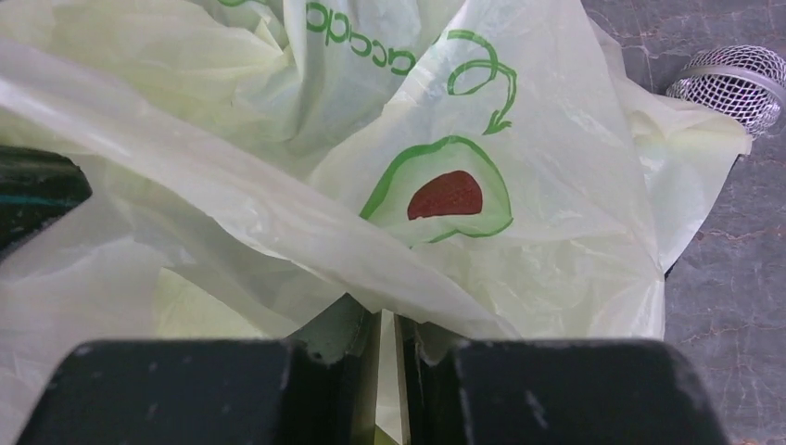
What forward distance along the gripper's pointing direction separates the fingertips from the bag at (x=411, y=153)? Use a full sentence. The fingertips would draw even with the bag at (x=411, y=153) after a forward move of 28 mm.
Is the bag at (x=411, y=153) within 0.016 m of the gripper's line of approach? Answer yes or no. No.
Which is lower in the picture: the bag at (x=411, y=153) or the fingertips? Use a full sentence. In the picture, the fingertips appear lower than the bag at (x=411, y=153).
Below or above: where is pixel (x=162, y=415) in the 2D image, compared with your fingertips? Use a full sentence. Pixel (x=162, y=415) appears below the fingertips in the 2D image.
